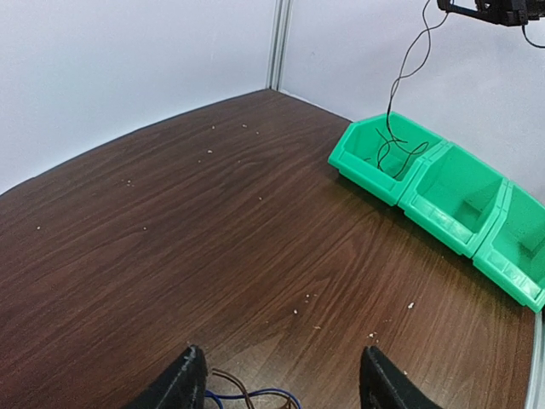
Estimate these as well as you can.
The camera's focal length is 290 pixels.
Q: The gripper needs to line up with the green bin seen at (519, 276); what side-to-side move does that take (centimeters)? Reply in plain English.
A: Taken left-right from the claw, the green bin seen at (519, 276) is located 29 cm to the right.
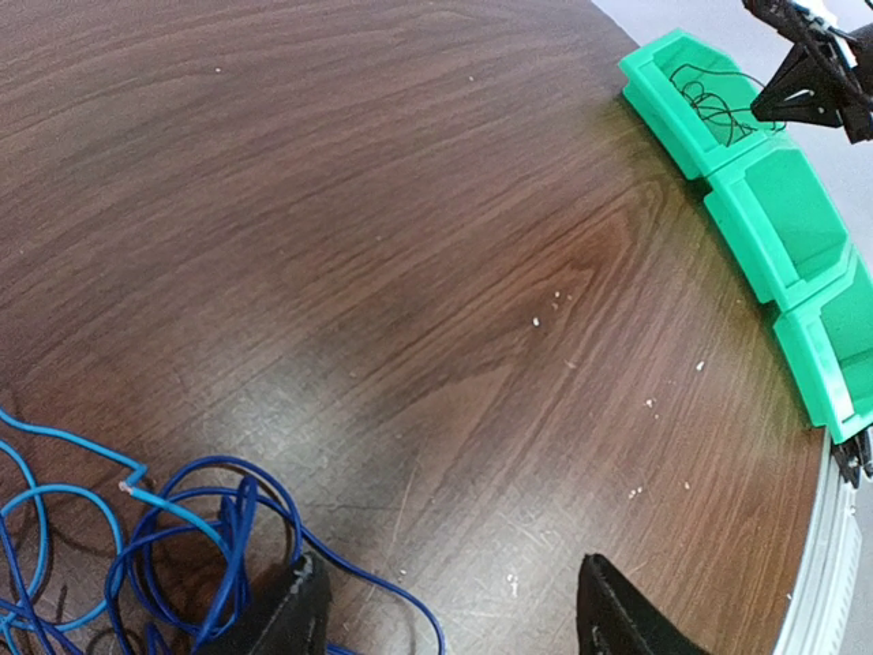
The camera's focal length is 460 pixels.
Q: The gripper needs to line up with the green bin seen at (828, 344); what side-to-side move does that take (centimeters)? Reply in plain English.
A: Taken left-right from the claw, the green bin seen at (828, 344) is located 29 cm to the right.
